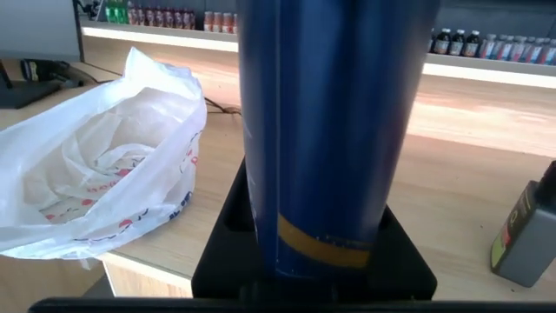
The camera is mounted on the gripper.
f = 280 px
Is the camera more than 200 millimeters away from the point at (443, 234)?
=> yes
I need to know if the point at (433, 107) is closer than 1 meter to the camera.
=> yes
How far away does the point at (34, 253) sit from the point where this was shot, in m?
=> 0.244 meters
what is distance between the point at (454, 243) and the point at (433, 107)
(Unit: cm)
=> 29.5 centimeters
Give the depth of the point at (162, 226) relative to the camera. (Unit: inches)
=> 13.5 inches
